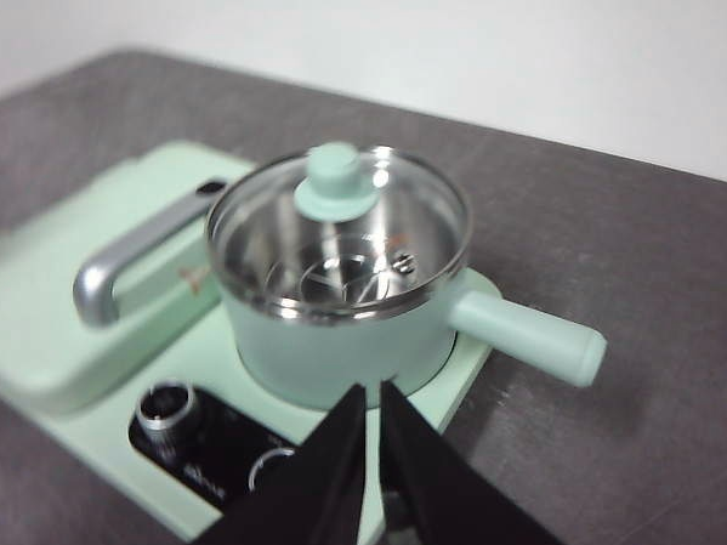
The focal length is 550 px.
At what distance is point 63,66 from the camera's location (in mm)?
1043

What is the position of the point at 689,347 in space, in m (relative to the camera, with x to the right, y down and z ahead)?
(0.256, 0.059, 0.428)

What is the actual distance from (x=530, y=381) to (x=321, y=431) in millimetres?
346

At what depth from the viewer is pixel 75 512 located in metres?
0.350

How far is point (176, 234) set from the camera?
0.380m

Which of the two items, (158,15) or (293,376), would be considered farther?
(158,15)

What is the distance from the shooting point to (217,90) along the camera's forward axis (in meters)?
0.830

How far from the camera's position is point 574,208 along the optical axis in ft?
1.870

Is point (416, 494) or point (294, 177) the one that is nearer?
point (416, 494)

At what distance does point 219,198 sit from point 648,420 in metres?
0.328

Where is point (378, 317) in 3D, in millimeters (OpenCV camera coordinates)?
(7, 23, 279)

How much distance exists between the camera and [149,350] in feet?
1.181

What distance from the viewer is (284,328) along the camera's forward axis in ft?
0.941

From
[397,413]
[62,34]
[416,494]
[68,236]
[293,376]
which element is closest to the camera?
[416,494]

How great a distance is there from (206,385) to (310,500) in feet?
0.957

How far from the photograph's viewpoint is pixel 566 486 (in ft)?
1.152

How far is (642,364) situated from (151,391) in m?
0.350
